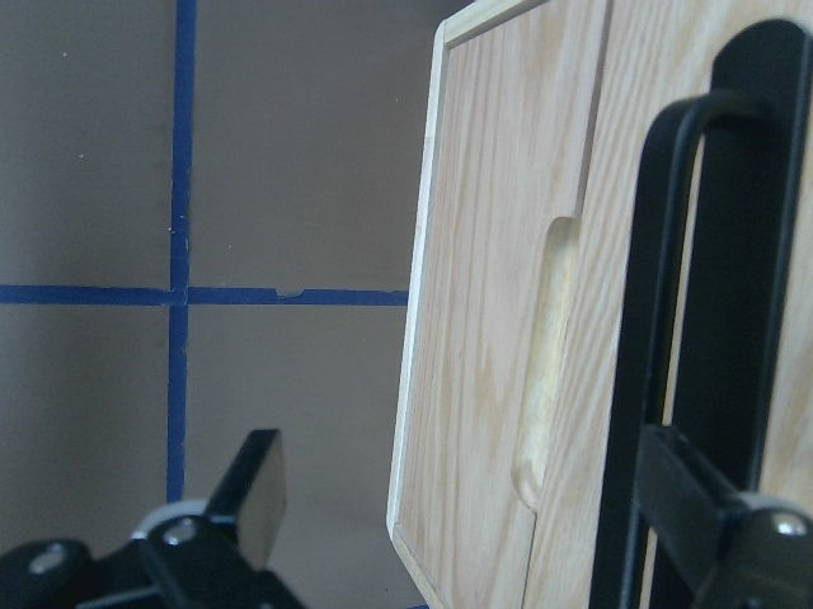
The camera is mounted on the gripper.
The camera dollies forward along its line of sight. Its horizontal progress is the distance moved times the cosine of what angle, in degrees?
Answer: About 67°.
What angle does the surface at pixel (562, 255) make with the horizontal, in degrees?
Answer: About 69°.
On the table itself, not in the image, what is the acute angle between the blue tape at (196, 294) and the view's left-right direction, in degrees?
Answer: About 5°.
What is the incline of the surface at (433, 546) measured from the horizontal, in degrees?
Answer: About 89°.
